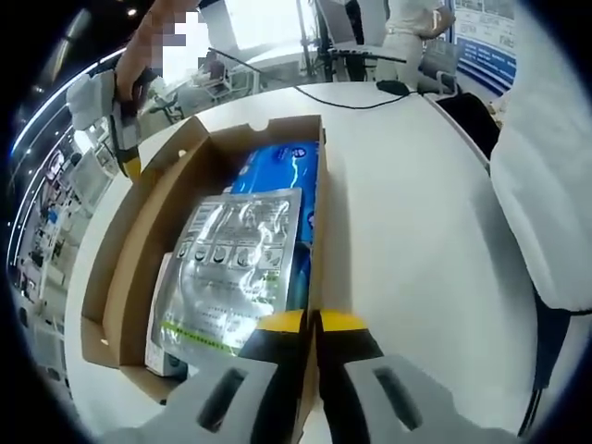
Ranking the white table near column 407, row 240 and the silver foil pouch near column 231, row 268 by depth, the farther comes out as the white table.
Of point column 411, row 132 and point column 153, row 127, the more remote from the camera is point column 153, row 127.
The blue pack near column 282, row 166 has a depth from the camera of 195 mm.
The camera's distance to point column 151, row 269 comes out to 138 mm.
Point column 334, row 114 appears at a camera distance of 381 mm.
Measured from the camera, point column 384, row 299 is 175 mm away.
From the lens, point column 376, row 166 is about 273 mm away.
